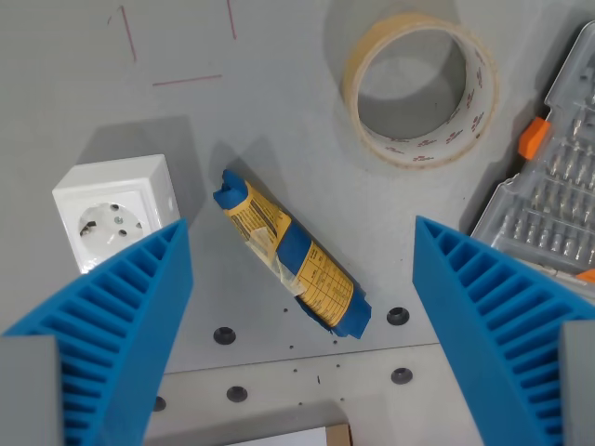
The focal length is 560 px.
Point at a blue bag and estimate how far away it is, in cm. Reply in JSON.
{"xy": [290, 253], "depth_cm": 39.4}
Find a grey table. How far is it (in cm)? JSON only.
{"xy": [279, 121], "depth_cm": 37.7}
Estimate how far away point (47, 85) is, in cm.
36.3
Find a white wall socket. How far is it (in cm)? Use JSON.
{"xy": [116, 209], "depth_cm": 36.8}
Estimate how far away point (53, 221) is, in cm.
40.4
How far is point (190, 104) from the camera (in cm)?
37.0
